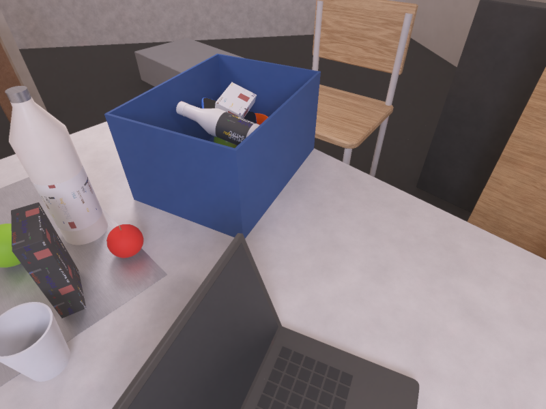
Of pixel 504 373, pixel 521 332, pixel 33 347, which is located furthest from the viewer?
pixel 521 332

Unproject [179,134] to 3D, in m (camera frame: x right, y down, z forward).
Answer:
(-0.167, -0.125, 0.622)

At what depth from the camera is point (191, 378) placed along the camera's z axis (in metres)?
0.381

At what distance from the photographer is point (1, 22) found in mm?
1978

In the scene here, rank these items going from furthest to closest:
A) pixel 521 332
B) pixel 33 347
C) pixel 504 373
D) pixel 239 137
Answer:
pixel 239 137 > pixel 521 332 > pixel 504 373 > pixel 33 347

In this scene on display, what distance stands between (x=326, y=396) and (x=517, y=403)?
0.270 m

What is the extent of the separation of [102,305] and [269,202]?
390 mm

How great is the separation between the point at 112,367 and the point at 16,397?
0.426 ft

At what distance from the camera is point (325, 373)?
51.1cm

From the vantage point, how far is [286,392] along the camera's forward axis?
49.0 cm

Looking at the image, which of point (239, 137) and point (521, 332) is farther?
point (239, 137)

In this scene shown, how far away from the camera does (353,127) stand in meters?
1.383

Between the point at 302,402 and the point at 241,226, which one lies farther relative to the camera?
the point at 241,226

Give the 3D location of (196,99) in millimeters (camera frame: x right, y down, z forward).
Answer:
(-201, -279, 921)

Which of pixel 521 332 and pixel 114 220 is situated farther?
pixel 114 220

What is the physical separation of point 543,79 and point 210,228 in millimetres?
1109

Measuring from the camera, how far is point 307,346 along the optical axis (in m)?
0.542

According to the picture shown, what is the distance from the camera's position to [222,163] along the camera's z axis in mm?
616

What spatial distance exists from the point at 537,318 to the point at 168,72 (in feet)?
8.515

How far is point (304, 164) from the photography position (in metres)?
0.936

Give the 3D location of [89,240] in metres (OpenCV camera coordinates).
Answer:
(-0.379, 0.075, 0.718)

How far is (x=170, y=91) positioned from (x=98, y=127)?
408 mm

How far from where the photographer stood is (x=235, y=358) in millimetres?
453
